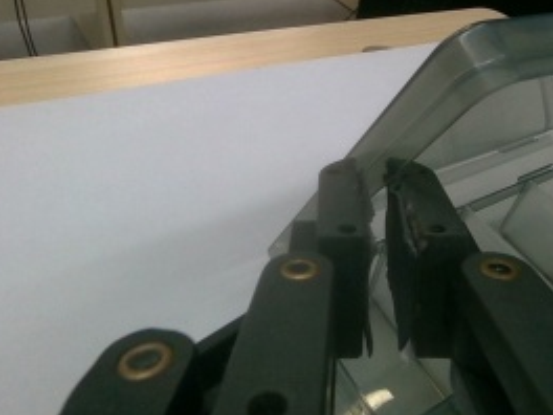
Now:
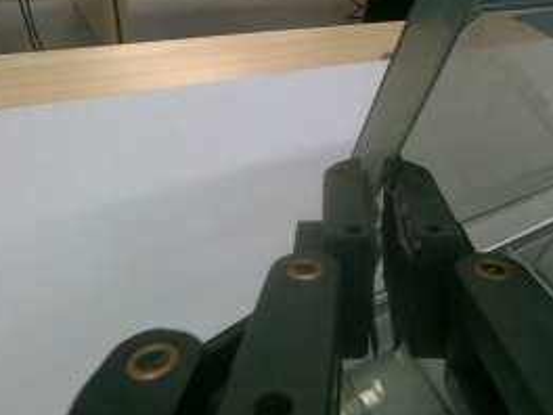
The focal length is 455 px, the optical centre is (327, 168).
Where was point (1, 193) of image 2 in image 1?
[6, 179]
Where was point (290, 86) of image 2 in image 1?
[274, 79]
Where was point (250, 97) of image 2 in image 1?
[236, 89]
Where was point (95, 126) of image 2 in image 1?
[91, 119]
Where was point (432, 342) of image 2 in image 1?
on the gripper
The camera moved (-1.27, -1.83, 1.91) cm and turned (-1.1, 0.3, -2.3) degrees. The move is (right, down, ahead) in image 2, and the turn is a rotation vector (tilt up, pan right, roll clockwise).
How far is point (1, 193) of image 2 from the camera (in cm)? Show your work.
In image 1: (6, 179)
Lens distortion: small
Corrected for the turn = (6, 179) rotated by (1.1, -0.3, 2.3) degrees = (2, 157)
Disparity in y = 157 - 193 = -36 px
Pixels from centre = 157 - 168 = -11 px
Depth = (focal length * move down - pixels from centre * move ahead) / disparity = (455 * (-1.83) - (-11) * 1.91) / (-36) = (-832.65 - (-21.01)) / (-36) = -811.64 / (-36) = 22.5 cm
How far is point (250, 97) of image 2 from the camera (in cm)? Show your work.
In image 1: (236, 89)
Lens distortion: small
Corrected for the turn = (236, 89) rotated by (1.1, -0.3, 2.3) degrees = (237, 76)
Disparity in y = 76 - 97 = -21 px
Pixels from centre = 76 - 168 = -92 px
Depth = (focal length * move down - pixels from centre * move ahead) / disparity = (455 * (-1.83) - (-92) * 1.91) / (-21) = (-832.65 - (-175.72)) / (-21) = -656.93 / (-21) = 31.3 cm
